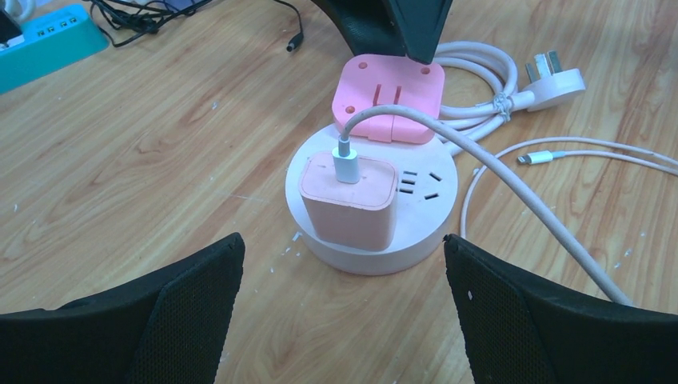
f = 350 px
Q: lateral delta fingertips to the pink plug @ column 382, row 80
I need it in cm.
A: right 2.3
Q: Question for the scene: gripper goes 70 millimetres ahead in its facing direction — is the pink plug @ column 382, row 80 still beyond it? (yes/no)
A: Yes.
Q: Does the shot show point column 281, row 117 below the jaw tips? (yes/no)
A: No.
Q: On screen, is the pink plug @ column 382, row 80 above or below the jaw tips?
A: Above.
